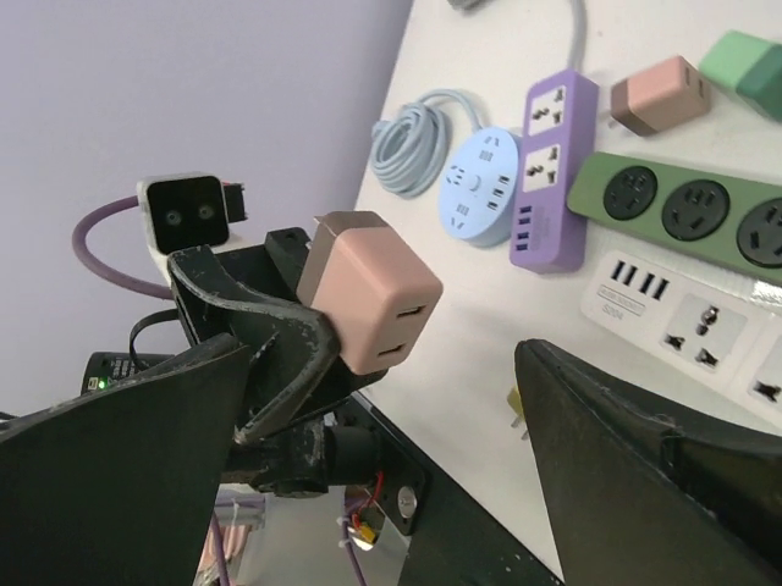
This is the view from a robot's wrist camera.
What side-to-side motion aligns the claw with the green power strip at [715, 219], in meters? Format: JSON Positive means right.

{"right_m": 0.182}

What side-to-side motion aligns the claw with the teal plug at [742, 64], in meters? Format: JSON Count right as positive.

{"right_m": 0.192}

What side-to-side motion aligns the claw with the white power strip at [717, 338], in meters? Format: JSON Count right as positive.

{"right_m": 0.175}

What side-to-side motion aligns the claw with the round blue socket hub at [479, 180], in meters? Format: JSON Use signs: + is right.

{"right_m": 0.086}

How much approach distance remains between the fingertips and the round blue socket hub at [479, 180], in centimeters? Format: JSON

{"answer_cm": 27.9}

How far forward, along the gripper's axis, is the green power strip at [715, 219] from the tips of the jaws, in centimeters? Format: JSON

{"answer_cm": 11.7}

